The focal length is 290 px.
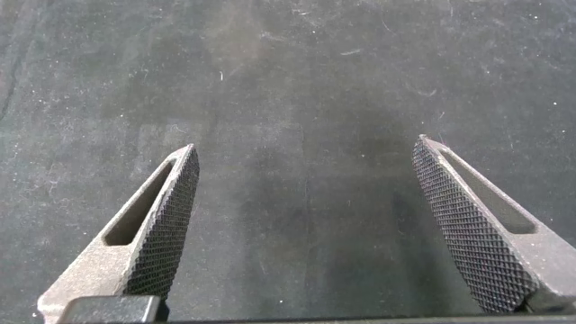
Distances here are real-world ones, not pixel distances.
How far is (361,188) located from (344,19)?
161 millimetres

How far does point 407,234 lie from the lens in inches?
7.39

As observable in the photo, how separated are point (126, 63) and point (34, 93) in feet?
0.255

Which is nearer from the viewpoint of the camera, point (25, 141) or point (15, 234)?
point (15, 234)

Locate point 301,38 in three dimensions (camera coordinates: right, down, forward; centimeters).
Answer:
(1.7, -10.8, 25.6)

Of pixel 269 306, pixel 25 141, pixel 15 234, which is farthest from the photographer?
pixel 25 141

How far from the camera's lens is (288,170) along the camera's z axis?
206 millimetres

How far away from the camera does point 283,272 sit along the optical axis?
0.180 meters

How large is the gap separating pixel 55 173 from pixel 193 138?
0.345 ft

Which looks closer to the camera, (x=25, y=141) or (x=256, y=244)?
(x=256, y=244)

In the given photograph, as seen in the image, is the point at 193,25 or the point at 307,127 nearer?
the point at 307,127

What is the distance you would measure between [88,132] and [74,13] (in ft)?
0.449

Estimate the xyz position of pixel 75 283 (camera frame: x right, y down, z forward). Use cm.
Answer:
(-4.8, 2.8, 6.7)

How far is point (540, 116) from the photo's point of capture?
22.0 cm

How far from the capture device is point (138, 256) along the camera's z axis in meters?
0.073

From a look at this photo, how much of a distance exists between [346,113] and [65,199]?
0.704 feet

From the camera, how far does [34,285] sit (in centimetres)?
18.6

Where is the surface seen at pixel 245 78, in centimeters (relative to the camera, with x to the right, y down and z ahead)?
(-3.1, -6.8, 24.0)

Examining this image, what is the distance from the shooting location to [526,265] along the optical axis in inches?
2.67

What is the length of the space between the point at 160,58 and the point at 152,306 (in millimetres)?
238

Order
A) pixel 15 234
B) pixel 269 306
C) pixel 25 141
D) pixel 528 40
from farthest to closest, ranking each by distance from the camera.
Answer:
pixel 528 40, pixel 25 141, pixel 15 234, pixel 269 306

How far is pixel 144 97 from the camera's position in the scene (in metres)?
0.236

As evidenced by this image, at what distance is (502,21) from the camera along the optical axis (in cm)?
25.9
